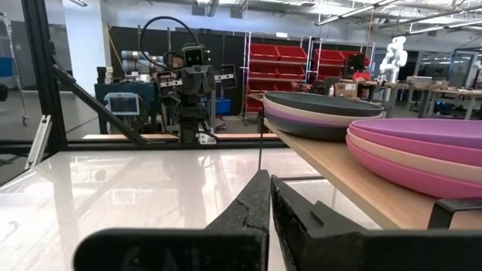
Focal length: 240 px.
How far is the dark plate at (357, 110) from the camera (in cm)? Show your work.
True span ≈ 17.3 cm
Edges: (264, 95), (381, 112)
Span in the image = sqrt((381 - 264)^2 + (112 - 95)^2) = 118 px
Distance = focal length * true span / span in the image = 240 * 17.3 / 118 = 35.2 cm
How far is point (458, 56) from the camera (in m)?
5.08
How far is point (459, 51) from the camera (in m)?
5.02
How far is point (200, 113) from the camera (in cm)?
71.7
